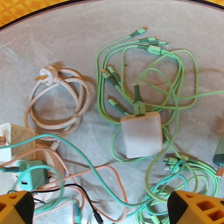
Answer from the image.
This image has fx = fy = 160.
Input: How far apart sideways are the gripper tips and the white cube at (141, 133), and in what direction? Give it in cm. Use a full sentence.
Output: I need to move sideways to line up with the white cube at (141, 133), and the move is 4.7 cm to the right.
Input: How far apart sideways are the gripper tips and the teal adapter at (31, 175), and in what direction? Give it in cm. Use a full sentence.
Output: I need to move sideways to line up with the teal adapter at (31, 175), and the move is 9.2 cm to the left.
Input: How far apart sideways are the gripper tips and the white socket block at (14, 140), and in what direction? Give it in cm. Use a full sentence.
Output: I need to move sideways to line up with the white socket block at (14, 140), and the move is 12.1 cm to the left.
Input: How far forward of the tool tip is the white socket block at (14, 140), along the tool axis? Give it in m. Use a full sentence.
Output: The white socket block at (14, 140) lies ahead of the gripper tips, along the gripper axis, by 0.102 m.
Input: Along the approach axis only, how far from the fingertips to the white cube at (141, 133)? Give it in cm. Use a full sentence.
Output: Along the gripper's pointing direction, the white cube at (141, 133) lies ahead of the fingertips by 10.1 cm.
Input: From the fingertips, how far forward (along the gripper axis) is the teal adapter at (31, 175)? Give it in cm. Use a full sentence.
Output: Counting only the direction the gripper points, the teal adapter at (31, 175) is ahead of the jaw tips by 7.1 cm.
